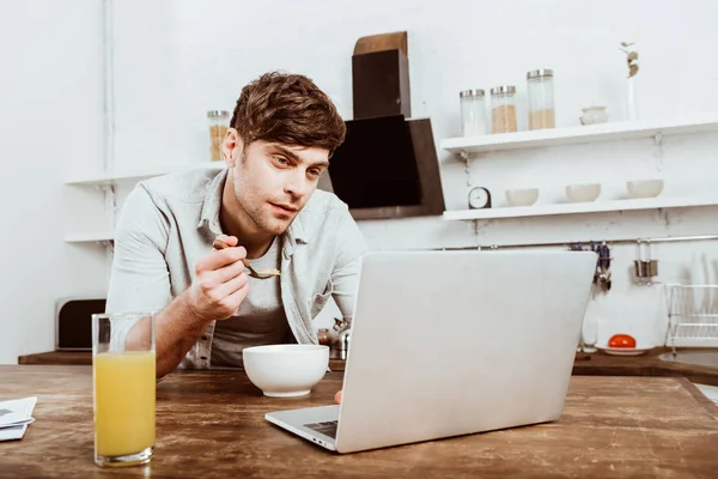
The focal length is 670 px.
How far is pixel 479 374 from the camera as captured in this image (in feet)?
2.92

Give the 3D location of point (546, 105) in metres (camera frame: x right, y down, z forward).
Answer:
(0.84, -0.60, 3.02)

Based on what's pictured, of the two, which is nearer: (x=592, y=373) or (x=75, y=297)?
(x=592, y=373)

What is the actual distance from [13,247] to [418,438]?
307 centimetres

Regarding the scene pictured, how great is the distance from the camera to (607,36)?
314 centimetres

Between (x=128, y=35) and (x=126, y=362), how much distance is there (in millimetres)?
3672

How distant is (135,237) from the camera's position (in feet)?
5.33

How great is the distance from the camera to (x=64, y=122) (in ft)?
12.3

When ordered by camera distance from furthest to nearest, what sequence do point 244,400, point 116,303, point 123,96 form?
1. point 123,96
2. point 116,303
3. point 244,400

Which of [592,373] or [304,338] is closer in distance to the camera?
[304,338]

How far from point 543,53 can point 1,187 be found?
2.72 meters

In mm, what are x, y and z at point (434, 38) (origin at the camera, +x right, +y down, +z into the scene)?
(388, -1024, 3441)

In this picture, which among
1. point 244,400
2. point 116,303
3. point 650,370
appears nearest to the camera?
point 244,400

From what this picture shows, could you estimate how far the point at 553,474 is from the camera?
710 millimetres

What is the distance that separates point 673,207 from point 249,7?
8.02 ft

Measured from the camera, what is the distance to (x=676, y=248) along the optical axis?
3004 mm

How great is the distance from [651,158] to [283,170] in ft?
6.91

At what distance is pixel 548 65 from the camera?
10.6 ft

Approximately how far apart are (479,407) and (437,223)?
2.51 meters

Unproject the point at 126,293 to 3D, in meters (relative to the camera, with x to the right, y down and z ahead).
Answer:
(-0.53, 0.12, 1.53)

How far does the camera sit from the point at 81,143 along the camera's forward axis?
3898mm

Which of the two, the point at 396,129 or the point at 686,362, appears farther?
the point at 396,129

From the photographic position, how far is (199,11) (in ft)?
12.7
